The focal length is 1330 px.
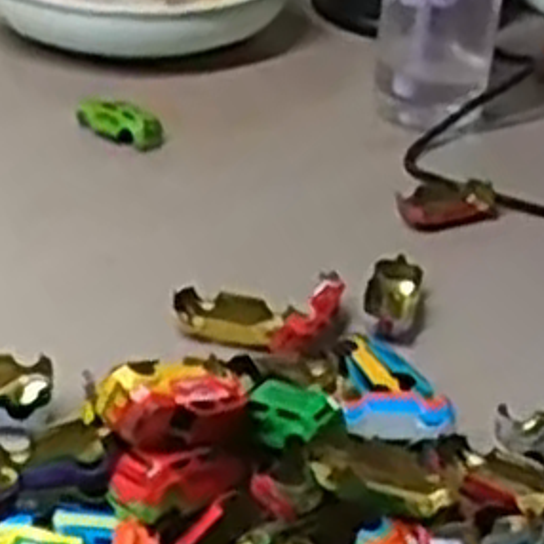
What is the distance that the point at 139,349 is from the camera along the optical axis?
67.3 centimetres

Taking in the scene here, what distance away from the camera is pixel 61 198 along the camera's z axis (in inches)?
31.68

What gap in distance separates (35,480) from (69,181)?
30.3 cm

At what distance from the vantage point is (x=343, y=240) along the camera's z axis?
766 millimetres

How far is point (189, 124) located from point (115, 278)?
200mm

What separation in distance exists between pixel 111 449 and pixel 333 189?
1.045ft

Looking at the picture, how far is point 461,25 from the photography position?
35.90 inches

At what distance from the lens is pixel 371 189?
82.3cm

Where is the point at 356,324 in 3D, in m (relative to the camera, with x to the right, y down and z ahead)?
(0.045, 0.028, 0.702)

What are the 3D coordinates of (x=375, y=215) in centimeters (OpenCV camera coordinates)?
(6.2, -3.3, 79.8)

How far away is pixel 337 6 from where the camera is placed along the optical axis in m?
1.072

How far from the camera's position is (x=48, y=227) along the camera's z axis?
2.538 ft

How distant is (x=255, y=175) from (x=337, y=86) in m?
0.143

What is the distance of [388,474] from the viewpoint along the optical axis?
562 mm

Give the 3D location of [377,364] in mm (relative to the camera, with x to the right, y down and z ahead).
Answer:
(51, 45, 640)

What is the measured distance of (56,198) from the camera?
804mm

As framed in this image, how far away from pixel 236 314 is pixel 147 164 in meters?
0.187

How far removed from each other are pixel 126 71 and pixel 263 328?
0.346 metres
